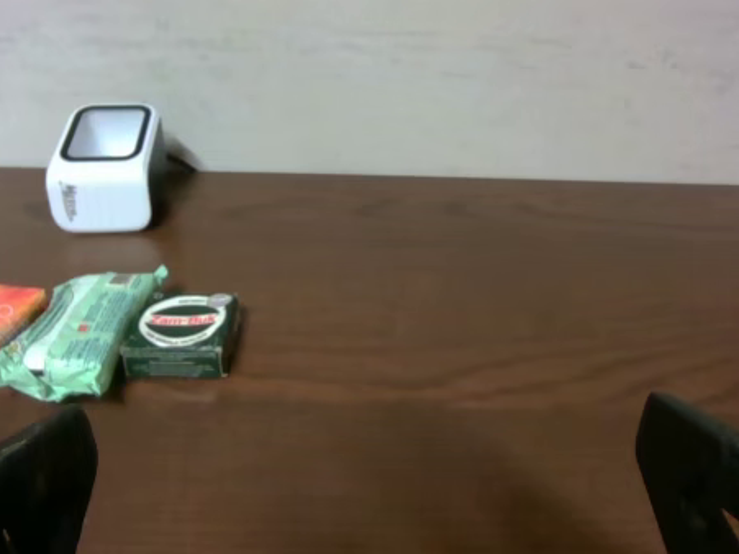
| side offset from the jaws to the small green box at pixel 182,338 | left: 10.9 cm |
| forward gap from the fingertips along the gripper's axis to the small green box at pixel 182,338 | 20.5 cm |
